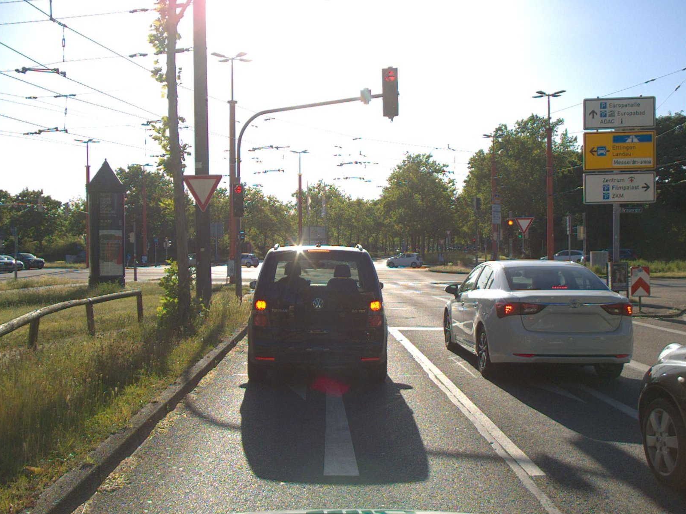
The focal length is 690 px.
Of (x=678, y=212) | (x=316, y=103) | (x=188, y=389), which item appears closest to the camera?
(x=188, y=389)

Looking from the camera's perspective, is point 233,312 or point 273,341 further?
point 233,312

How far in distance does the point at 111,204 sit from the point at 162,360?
73.9 feet

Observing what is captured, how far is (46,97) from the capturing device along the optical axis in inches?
861

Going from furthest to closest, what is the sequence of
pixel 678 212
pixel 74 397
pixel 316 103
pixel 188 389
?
pixel 678 212 > pixel 316 103 > pixel 188 389 > pixel 74 397

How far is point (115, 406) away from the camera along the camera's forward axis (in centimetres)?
621

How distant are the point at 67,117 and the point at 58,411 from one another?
17765 millimetres

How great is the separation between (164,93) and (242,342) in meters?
4.43

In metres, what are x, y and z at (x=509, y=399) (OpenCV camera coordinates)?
(1.82, 1.48, 7.62)

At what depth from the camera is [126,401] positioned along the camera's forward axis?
637 centimetres

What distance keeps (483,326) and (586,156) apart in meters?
15.1

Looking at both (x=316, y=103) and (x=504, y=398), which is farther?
(x=316, y=103)

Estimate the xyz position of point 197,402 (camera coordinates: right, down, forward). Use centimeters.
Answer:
(-151, 144, 716)

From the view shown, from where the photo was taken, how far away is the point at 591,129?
2294cm

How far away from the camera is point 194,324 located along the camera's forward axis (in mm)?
12331

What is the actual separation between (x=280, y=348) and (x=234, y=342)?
3560 millimetres

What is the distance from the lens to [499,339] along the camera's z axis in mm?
8604

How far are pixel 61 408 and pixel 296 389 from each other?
264cm

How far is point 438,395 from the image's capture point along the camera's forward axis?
769 cm

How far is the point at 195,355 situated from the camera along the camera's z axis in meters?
9.50

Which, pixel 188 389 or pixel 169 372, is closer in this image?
pixel 188 389

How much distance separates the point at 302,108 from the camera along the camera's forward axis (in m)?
17.6

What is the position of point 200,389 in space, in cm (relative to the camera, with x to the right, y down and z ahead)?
(-163, 144, 790)
